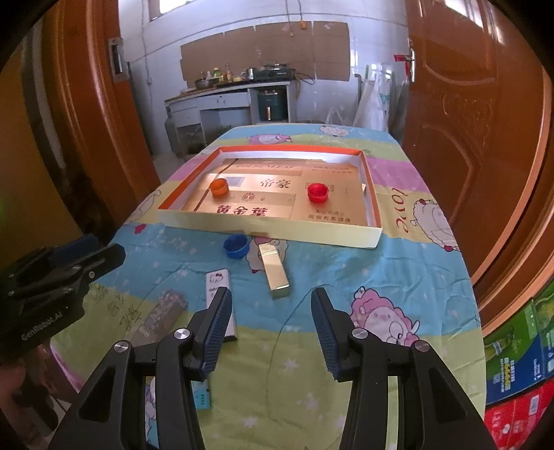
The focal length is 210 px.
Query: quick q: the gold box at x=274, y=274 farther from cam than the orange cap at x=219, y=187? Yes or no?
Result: No.
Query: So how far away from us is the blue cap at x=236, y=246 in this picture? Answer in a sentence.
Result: The distance from the camera to the blue cap at x=236, y=246 is 253 mm.
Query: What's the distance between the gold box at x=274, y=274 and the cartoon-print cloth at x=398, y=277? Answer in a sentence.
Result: The vector from the gold box at x=274, y=274 to the cartoon-print cloth at x=398, y=277 has a length of 135 mm.
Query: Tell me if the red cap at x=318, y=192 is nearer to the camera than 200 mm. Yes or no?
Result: No.
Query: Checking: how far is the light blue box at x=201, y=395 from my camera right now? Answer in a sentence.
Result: Relative to the camera, the light blue box at x=201, y=395 sits at a depth of 129 mm.
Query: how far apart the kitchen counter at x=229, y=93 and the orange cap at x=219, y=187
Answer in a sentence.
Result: The distance from the kitchen counter at x=229, y=93 to the orange cap at x=219, y=187 is 1618 mm.
